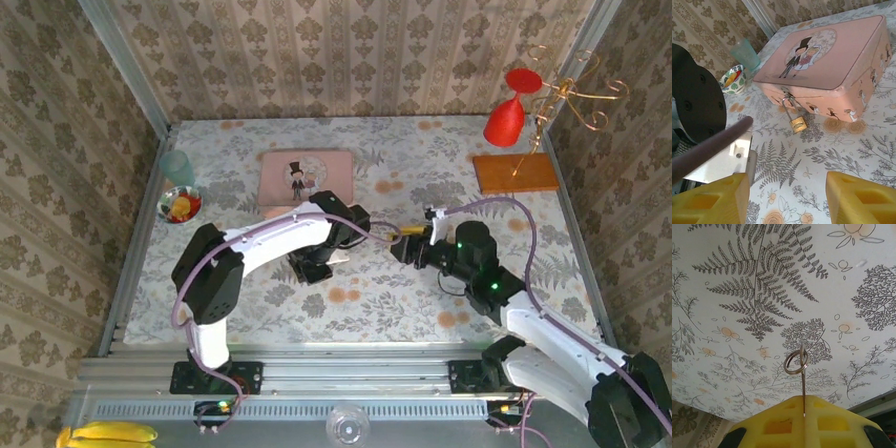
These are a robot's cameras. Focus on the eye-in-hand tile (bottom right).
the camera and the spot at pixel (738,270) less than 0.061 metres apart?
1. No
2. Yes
1. No

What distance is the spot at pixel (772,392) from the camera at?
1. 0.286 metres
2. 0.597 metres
1. 0.286 metres

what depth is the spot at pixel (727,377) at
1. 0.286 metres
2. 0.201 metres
1. 0.286 metres

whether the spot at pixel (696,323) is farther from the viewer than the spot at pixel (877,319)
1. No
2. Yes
2. Yes

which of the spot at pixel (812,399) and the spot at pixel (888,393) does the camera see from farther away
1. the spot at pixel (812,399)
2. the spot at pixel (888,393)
2. the spot at pixel (888,393)

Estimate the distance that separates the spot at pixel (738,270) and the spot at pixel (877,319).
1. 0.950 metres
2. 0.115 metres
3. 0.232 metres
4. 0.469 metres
2. 0.115 metres

